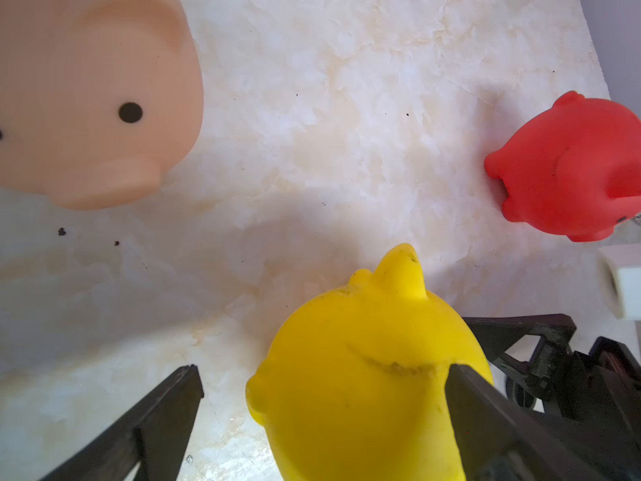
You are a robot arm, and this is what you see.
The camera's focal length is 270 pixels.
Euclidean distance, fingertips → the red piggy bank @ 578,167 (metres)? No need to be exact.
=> around 0.26 m
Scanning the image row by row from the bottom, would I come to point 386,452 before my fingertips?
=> yes
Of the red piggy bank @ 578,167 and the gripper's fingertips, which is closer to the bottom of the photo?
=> the gripper's fingertips
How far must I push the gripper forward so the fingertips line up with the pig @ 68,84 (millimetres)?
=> around 26 mm
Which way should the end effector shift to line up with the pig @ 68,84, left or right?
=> left
